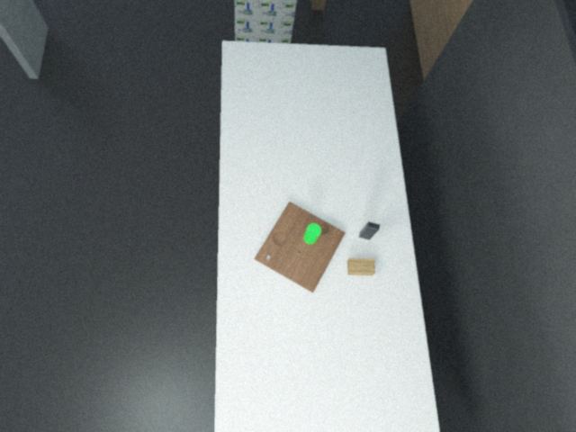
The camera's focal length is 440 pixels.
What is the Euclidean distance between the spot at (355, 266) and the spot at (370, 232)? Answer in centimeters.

About 9.7 centimeters

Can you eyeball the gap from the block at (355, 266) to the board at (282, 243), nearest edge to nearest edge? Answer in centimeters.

About 3.7 centimeters

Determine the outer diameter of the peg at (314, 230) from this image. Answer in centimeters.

About 3.5 centimeters

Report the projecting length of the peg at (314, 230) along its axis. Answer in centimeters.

About 6.0 centimeters

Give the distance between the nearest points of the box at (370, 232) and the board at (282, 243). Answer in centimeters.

About 3.7 centimeters

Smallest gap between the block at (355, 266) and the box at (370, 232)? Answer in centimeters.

About 5.7 centimeters

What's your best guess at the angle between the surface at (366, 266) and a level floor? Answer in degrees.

About 0°

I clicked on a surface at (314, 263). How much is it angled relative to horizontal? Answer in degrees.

About 0°

